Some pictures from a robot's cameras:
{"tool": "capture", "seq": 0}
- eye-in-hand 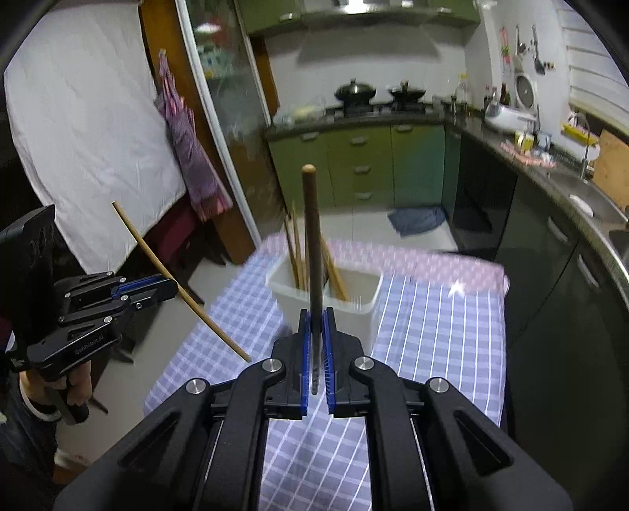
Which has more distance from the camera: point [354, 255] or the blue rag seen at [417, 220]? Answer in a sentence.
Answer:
Between the blue rag seen at [417, 220] and point [354, 255], the greater distance from the camera belongs to the blue rag seen at [417, 220].
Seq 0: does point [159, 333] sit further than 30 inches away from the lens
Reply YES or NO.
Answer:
YES
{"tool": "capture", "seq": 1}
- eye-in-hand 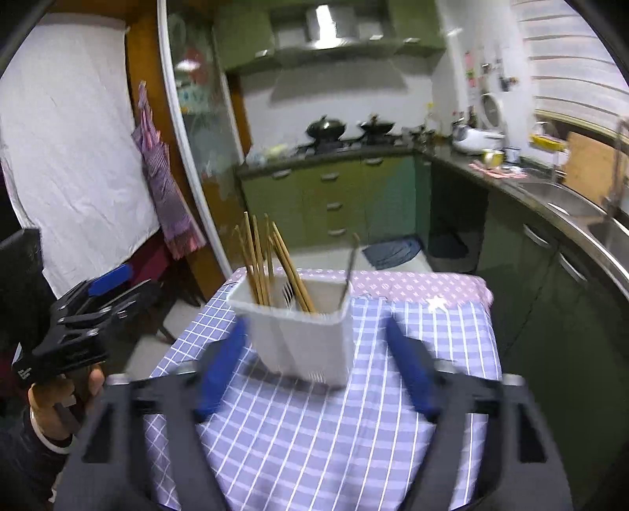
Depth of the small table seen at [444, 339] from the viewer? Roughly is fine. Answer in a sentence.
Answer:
In camera coordinates, the small table seen at [444, 339] has a depth of 13 inches.
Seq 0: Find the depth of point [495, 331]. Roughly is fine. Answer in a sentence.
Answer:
The range from the camera to point [495, 331] is 13 inches.
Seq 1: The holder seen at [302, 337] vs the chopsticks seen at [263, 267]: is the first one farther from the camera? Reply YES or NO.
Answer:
NO
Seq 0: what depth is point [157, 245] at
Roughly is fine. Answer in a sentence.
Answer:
The z-distance from the camera to point [157, 245] is 47 inches.
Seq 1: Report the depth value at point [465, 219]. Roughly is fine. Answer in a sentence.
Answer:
The distance from the camera to point [465, 219] is 39 inches.
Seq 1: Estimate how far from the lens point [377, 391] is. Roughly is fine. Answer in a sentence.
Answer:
Looking through the camera, point [377, 391] is about 12 inches away.
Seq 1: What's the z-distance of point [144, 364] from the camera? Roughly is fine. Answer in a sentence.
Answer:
Point [144, 364] appears at a camera distance of 48 inches.
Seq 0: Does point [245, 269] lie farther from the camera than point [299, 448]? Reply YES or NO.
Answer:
YES
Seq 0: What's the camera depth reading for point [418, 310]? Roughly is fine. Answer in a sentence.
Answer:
Point [418, 310] has a depth from the camera of 16 inches.
